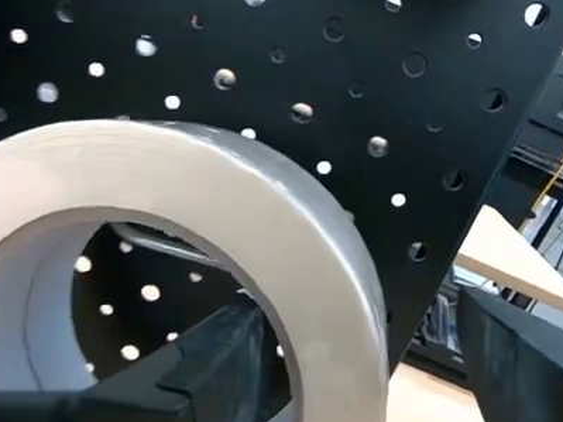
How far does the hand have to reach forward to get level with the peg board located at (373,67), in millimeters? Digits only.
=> 43
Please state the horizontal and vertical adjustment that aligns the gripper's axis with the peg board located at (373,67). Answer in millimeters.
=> right: 3 and up: 51
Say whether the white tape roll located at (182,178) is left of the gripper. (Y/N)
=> Y
